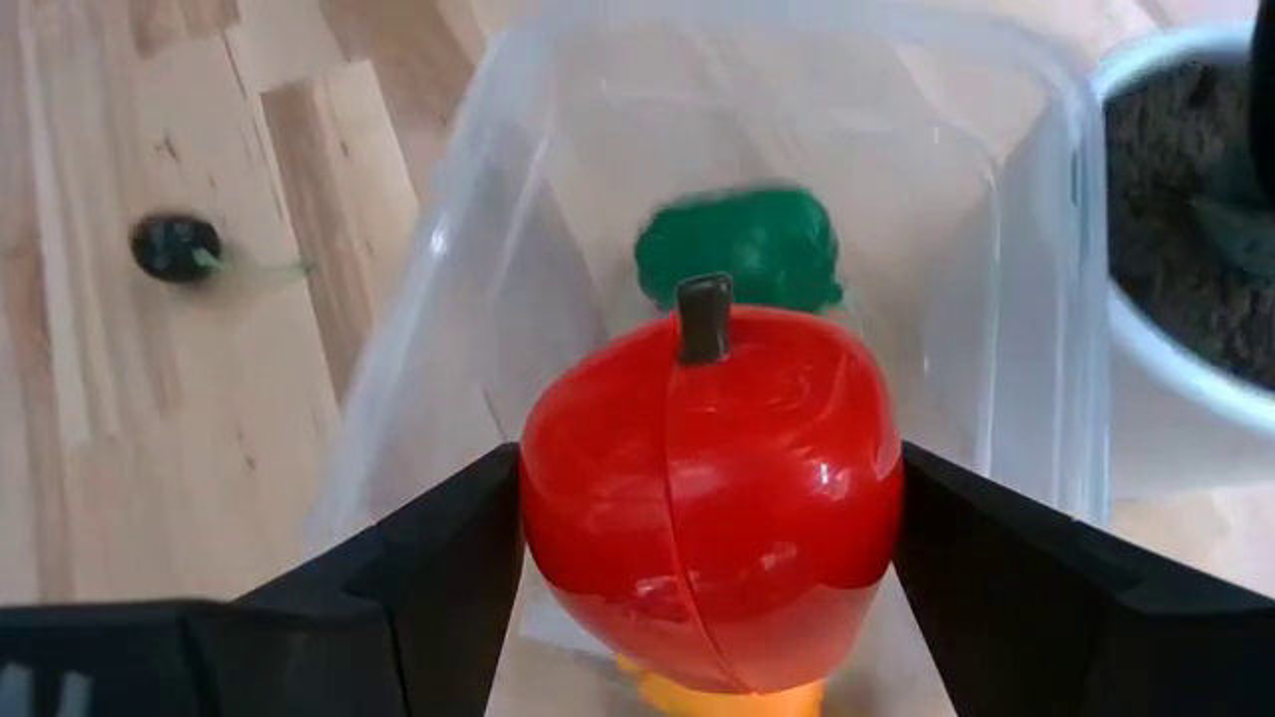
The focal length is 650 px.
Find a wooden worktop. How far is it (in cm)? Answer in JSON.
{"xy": [180, 439], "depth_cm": 20.0}
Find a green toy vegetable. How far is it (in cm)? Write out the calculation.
Pixel: (738, 243)
Endpoints: (634, 248), (837, 248)
Size in the image = 837 − 634 = 203 px
Physical size ≈ 5.4 cm
Depth = focal length × physical size / size in the image = 650 × 5.4 / 203 = 17.3 cm
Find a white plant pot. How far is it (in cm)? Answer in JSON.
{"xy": [1176, 299], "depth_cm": 12.4}
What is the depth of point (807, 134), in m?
0.221
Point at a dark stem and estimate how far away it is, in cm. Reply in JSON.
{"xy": [704, 321], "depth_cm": 8.5}
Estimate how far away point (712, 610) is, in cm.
8.0
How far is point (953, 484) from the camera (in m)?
0.086
